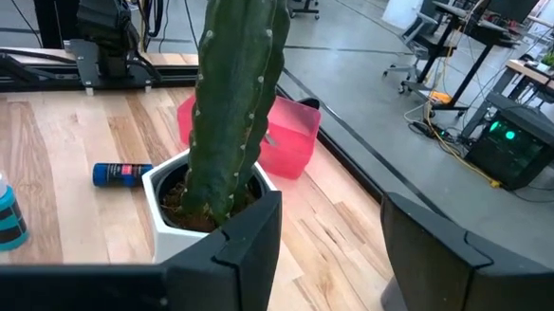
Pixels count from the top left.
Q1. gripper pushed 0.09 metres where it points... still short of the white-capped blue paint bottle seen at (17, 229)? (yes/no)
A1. yes

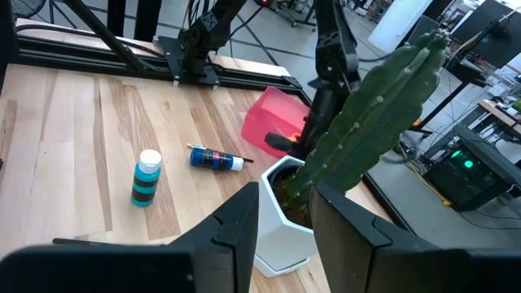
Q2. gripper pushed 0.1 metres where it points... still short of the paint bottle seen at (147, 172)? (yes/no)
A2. yes

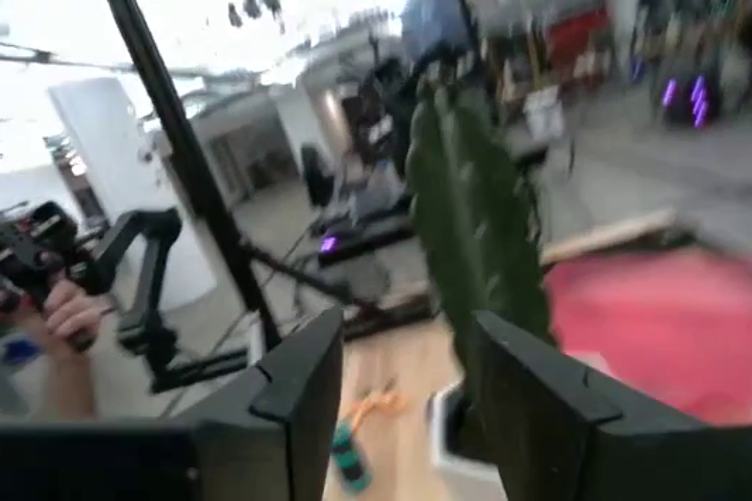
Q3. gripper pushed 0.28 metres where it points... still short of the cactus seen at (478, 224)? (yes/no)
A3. no

